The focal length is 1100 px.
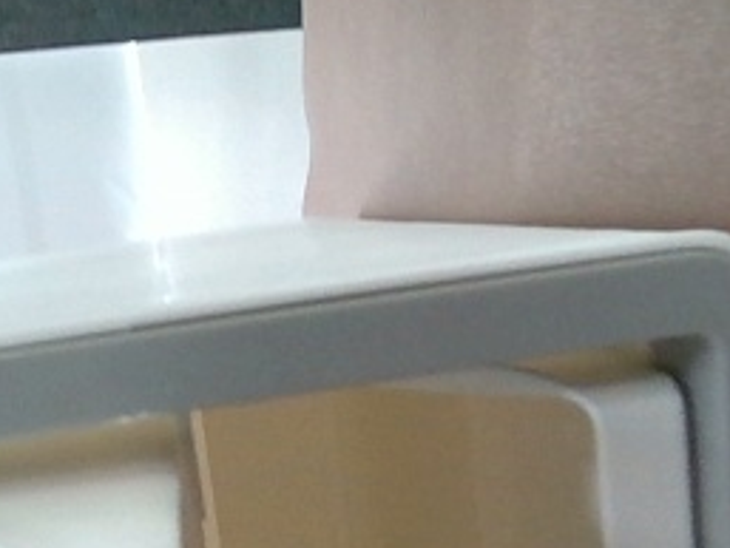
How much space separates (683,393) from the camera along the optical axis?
14.9cm

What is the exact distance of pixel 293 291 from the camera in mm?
134

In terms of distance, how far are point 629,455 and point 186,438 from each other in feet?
0.20

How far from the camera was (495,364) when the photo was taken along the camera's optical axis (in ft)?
0.49

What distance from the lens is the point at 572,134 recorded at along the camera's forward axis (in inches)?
9.41

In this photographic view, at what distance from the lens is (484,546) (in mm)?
204

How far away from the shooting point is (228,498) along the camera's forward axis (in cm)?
27.6

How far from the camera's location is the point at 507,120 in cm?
28.0

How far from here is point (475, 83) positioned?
0.30 meters

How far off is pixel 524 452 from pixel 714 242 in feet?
0.16

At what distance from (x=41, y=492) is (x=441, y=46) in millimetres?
233

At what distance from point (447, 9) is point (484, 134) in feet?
0.15

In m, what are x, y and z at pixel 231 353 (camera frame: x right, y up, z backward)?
(-0.016, -0.010, -0.130)

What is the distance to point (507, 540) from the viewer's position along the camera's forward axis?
19.1 centimetres

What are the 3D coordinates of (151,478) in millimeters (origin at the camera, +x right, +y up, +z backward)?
(-26, -25, -131)

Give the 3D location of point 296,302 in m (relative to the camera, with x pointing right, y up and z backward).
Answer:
(-0.008, -0.003, -0.132)
